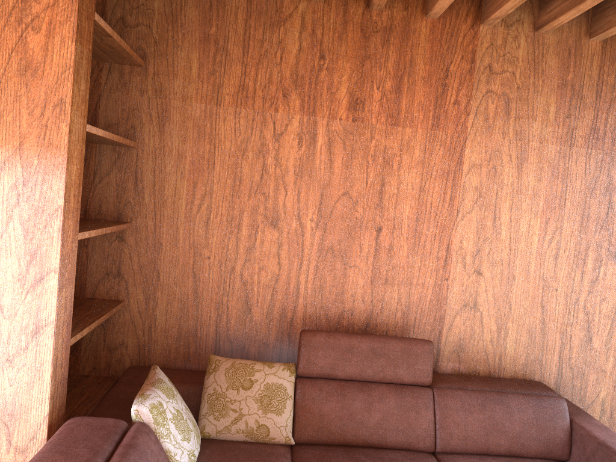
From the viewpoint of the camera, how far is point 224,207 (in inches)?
101

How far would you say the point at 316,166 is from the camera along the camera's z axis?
8.52 ft

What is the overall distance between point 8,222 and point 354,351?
1.49 metres

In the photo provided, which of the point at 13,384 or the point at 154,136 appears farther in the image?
the point at 154,136

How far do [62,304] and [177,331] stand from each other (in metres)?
0.88

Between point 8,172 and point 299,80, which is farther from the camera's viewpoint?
point 299,80

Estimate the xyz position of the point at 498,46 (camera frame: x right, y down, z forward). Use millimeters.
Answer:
(897, -925, 2625)

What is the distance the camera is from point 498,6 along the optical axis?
94.9 inches

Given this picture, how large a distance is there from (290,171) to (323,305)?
68 centimetres

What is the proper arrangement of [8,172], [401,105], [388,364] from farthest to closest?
1. [401,105]
2. [388,364]
3. [8,172]

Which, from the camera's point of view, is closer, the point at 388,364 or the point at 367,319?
the point at 388,364

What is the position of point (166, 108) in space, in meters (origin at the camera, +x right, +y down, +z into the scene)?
(-0.71, -0.59, 2.52)

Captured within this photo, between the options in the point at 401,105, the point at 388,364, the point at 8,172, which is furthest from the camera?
the point at 401,105

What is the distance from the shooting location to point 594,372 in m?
2.79

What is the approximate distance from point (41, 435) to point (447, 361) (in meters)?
1.85

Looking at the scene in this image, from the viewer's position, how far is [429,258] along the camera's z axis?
105 inches

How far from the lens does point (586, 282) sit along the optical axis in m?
2.75

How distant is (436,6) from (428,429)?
1.90m

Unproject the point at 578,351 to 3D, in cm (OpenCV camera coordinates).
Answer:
(136, 61, 277)

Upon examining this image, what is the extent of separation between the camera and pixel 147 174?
8.32ft

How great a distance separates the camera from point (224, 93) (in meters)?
2.54

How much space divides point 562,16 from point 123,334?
2.52 meters

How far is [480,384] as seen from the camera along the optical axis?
2570mm
